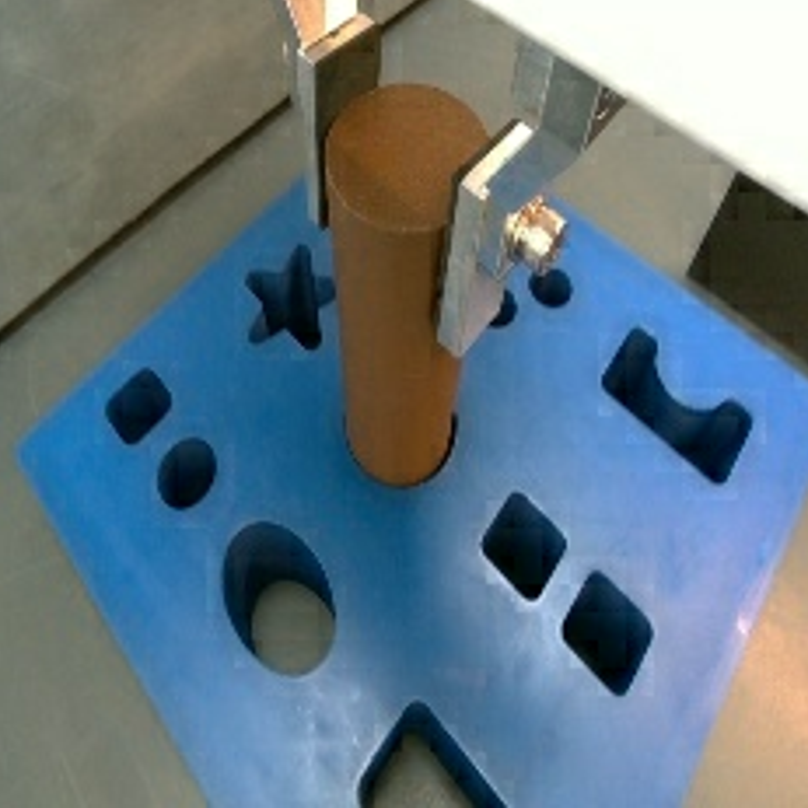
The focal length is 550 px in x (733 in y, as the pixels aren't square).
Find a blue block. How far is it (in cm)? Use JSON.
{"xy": [564, 613], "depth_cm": 17.8}
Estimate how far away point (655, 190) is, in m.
0.331
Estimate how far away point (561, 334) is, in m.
0.227
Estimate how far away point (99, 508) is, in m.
0.202
